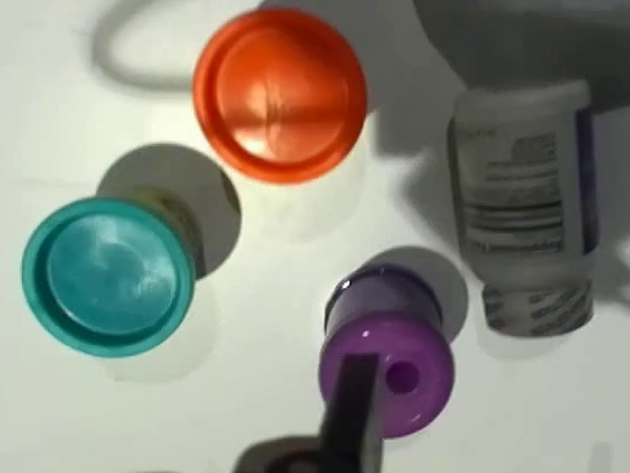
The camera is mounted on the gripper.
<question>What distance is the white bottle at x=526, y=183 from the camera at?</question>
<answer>26.6 centimeters.</answer>
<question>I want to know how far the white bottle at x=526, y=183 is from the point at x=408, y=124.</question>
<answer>6.0 centimeters.</answer>
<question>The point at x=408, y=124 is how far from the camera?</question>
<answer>31.1 centimeters.</answer>
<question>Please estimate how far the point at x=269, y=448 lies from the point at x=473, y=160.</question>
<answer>15.0 centimeters.</answer>
